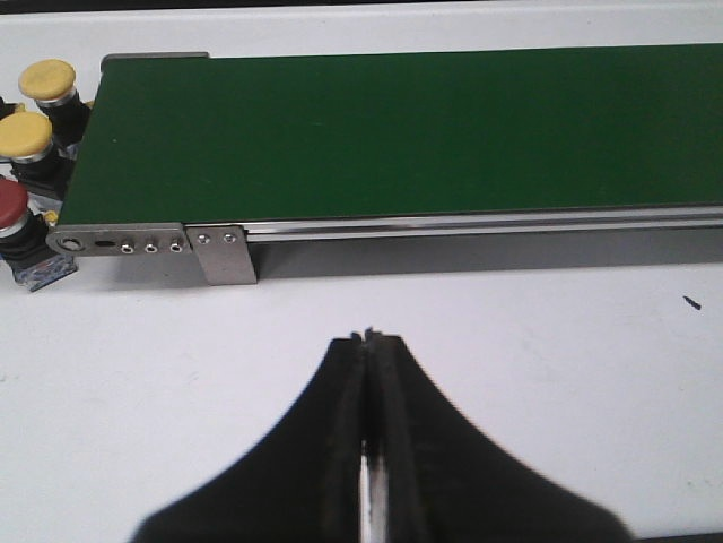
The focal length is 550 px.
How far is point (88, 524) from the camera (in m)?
0.31
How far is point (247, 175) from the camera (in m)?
0.35
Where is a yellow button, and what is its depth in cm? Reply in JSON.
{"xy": [46, 79], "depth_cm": 38.9}
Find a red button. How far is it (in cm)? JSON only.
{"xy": [14, 195], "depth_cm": 33.3}
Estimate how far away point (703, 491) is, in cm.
31.8
